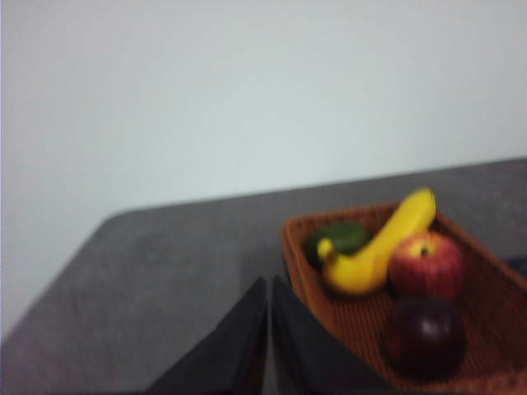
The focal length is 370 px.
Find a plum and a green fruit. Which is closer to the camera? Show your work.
Plum: pixel (422, 338), depth ≈ 27.6 cm
Green fruit: pixel (342, 237), depth ≈ 42.8 cm
Depths: 27.6 < 42.8
Closer to the camera: plum
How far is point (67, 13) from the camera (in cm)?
60.2
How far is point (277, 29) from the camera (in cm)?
64.1
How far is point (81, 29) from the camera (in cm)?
61.3
